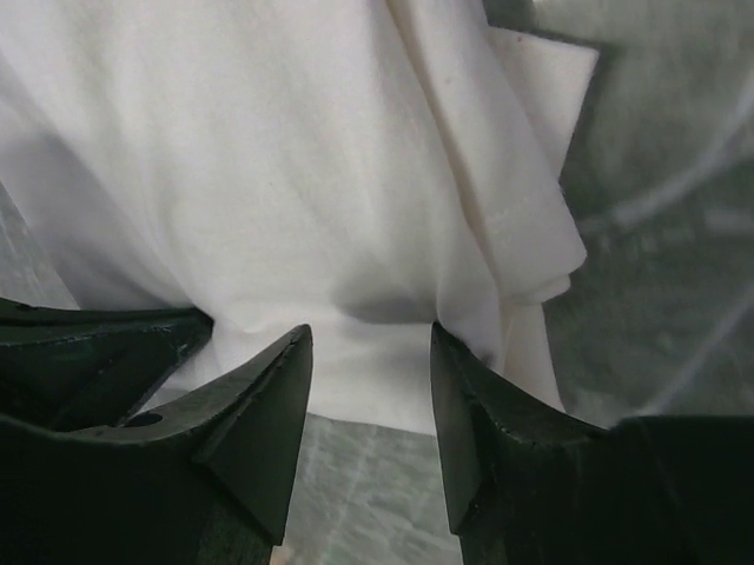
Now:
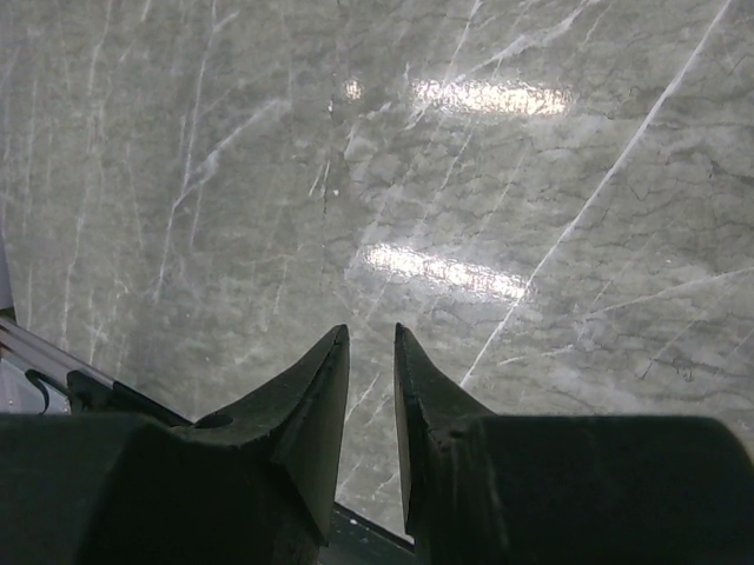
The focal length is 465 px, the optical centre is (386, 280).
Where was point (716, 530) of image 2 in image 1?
on the gripper
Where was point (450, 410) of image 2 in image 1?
on the gripper
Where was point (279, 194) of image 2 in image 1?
hidden
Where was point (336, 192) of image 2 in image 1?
hidden
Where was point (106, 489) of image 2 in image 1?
on the gripper
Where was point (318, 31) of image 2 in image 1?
hidden
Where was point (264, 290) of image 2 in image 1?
hidden
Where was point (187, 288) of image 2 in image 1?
hidden
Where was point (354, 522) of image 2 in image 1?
out of view
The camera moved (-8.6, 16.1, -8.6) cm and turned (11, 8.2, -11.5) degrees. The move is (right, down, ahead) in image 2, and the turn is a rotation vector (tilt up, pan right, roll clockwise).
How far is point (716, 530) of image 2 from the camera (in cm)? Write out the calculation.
Match in image 1: it moves with the camera, so can't triangulate
Depth by eye ≈ 2.9 cm
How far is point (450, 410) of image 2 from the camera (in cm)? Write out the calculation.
Match in image 1: it moves with the camera, so can't triangulate
Depth by eye ≈ 8.2 cm
